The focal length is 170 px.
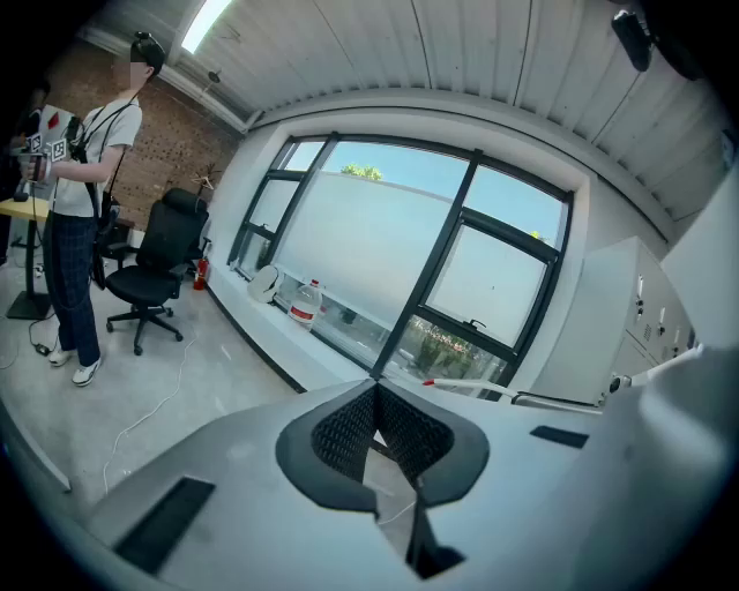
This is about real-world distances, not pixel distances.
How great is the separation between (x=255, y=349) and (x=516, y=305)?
7.618 ft

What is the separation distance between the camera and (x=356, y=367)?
4.575 feet

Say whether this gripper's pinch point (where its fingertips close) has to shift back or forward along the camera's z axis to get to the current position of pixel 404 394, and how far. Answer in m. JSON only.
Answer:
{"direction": "back", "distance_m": 0.029}

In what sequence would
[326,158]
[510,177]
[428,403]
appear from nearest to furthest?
[428,403] → [510,177] → [326,158]

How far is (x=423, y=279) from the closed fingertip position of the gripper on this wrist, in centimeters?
125.2

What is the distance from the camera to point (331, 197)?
1.72 metres

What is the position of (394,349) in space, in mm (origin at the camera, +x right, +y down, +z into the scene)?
(180, 421, 1330)

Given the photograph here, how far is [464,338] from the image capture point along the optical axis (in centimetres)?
121.3

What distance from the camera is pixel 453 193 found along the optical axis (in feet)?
4.29

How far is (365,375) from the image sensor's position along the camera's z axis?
4.405 ft

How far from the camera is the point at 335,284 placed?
64.32 inches

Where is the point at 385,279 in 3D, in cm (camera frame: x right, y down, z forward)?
(11.6, -13.2, 146.8)

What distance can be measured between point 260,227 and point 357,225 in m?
1.46

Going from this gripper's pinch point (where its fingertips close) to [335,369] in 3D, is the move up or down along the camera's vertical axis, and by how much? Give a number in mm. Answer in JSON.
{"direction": "down", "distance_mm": 510}

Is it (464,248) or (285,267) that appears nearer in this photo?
(464,248)

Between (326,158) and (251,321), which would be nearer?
(251,321)

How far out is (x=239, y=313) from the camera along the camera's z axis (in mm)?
1620

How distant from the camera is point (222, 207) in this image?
6.547ft

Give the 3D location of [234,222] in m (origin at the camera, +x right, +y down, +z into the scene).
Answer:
(-2.005, -1.082, 2.088)

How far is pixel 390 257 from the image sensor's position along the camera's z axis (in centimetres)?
146.1

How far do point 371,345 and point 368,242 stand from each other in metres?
0.91

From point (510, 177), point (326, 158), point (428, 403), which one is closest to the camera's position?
point (428, 403)

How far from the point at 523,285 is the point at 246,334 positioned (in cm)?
255.0

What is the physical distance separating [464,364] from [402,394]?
1.46m

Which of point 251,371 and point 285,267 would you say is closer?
point 251,371

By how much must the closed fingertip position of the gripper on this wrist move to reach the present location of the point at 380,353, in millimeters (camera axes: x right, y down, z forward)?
(64, 410, 1238)

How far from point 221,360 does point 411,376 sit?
5.342ft
